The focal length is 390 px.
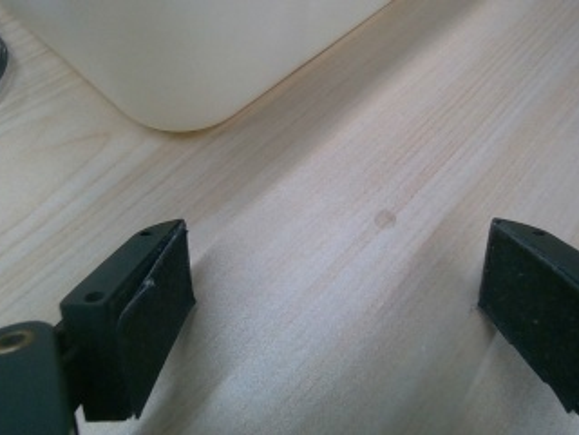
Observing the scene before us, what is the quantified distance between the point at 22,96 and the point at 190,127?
0.220 ft

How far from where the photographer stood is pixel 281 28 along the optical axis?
0.117 meters

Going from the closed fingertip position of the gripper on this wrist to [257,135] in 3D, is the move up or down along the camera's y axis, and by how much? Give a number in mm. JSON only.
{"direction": "up", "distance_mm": 35}

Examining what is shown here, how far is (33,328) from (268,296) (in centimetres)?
5.6

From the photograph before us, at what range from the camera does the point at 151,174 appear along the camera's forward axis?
124mm

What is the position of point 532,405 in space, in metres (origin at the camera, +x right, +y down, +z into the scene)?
(0.057, 0.044, 0.090)

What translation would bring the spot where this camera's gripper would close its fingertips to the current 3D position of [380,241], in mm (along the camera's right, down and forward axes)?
(14, -1, -2)

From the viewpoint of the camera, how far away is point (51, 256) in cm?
11.1

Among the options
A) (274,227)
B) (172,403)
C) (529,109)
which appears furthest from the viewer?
(529,109)

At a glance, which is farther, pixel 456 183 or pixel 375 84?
pixel 375 84

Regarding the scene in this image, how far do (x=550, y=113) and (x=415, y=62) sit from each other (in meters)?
0.050

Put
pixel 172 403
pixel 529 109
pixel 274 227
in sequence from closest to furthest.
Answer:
pixel 172 403 < pixel 274 227 < pixel 529 109

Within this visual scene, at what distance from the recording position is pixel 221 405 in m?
0.092

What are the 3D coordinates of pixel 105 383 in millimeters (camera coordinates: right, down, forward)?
(-29, 26, 62)

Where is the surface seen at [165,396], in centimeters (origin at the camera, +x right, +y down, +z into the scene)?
(-2.9, 4.2, 9.3)

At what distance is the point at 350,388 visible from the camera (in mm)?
93

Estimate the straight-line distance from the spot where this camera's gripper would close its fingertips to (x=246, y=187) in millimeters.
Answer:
31

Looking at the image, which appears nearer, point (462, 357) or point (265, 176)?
point (462, 357)

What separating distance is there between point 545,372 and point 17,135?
16.0 cm

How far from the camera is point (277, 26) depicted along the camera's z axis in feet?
0.377

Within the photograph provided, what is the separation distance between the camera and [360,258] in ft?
0.357

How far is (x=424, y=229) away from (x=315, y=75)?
70mm

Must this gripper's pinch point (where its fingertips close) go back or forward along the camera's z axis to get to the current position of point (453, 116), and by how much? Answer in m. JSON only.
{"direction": "forward", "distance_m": 0.020}

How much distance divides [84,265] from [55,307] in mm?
13

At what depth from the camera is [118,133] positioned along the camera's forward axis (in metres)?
0.132

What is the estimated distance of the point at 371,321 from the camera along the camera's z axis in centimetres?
10.0

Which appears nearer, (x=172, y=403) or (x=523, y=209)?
(x=172, y=403)
